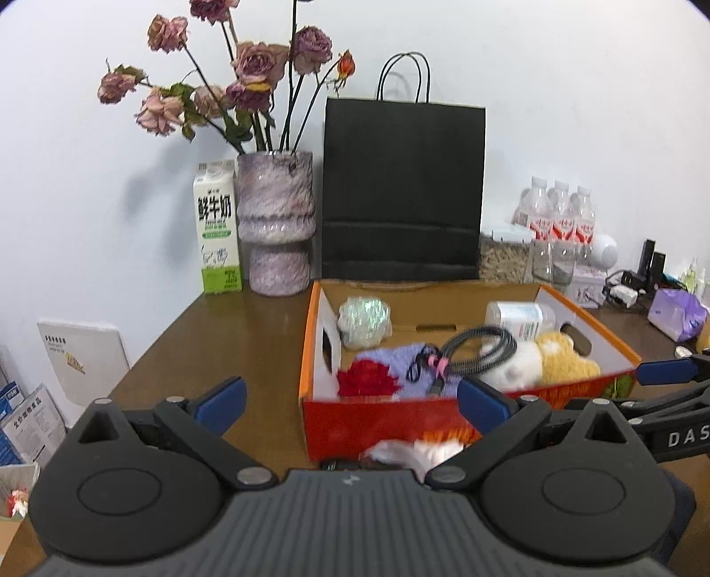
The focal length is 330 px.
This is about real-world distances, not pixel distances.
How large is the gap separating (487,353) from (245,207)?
16.27 inches

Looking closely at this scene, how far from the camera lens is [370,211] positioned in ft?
1.671

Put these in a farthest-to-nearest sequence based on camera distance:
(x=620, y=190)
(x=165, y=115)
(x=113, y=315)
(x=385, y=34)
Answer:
(x=113, y=315) > (x=620, y=190) > (x=385, y=34) > (x=165, y=115)

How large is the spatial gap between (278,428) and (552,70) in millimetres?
800

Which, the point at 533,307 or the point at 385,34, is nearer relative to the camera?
the point at 533,307

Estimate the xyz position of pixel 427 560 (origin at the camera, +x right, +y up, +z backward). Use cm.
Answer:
(1.1, -4.0, -3.7)

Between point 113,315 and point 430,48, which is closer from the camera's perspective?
point 430,48

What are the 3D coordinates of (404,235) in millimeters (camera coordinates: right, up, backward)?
(84, 98, -521)

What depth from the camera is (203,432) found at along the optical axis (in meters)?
0.074

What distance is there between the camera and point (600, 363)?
29.3 centimetres

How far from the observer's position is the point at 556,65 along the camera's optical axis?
1.553 feet

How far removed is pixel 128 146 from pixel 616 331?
1.047 meters

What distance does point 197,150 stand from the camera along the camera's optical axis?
22.59 inches

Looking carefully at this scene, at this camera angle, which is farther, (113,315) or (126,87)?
(113,315)

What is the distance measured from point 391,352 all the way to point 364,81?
0.483m

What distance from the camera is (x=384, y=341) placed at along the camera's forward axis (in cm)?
42.6

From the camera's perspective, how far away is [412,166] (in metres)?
0.482

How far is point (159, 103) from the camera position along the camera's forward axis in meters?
0.337

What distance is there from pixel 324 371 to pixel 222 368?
154mm

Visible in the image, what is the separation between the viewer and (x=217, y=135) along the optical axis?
22.19 inches

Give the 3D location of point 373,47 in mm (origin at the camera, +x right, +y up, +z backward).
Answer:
(40, 468, -492)

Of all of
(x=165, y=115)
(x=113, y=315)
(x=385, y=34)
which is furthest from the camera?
(x=113, y=315)

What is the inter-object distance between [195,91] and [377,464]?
0.580m
